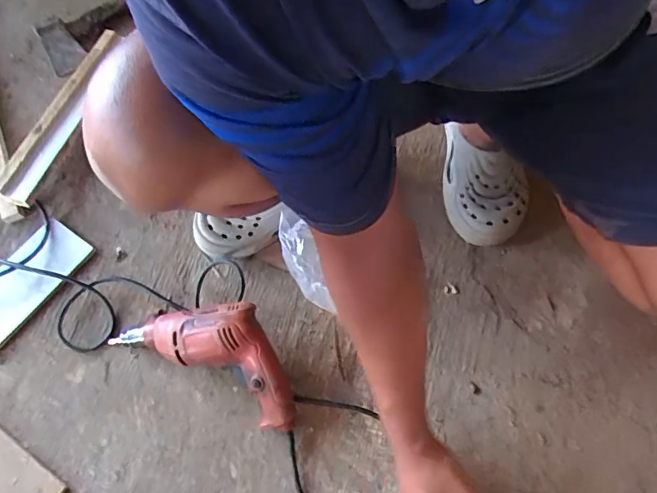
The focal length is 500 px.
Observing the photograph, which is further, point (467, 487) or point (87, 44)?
point (87, 44)

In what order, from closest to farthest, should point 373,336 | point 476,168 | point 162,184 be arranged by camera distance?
point 162,184 → point 373,336 → point 476,168

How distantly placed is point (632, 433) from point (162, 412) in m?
0.627

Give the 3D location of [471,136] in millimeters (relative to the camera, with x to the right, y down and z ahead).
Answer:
(204, -157, 714)

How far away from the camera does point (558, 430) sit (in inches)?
26.18

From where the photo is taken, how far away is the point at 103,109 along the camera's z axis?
0.364 meters

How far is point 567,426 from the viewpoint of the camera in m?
0.666

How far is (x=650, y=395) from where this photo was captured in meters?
0.679

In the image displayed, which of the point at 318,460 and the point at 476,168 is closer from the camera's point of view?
the point at 318,460

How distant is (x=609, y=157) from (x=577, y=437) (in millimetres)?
382

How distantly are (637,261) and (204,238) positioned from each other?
54.9 centimetres

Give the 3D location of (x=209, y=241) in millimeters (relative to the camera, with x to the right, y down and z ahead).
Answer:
(-175, -7, 738)

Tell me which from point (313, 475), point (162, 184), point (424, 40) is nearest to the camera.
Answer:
point (424, 40)

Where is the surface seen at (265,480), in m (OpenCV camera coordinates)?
(-0.082, 0.306, 0.654)

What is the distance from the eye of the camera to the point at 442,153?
85.5cm

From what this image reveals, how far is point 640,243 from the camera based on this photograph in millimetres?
490

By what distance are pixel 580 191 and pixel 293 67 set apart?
359 millimetres

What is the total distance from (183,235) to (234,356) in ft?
0.810

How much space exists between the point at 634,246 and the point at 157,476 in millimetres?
632

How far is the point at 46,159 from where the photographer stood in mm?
839

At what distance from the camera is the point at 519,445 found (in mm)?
663

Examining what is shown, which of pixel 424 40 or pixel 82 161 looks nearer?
pixel 424 40

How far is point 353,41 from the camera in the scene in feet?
0.912
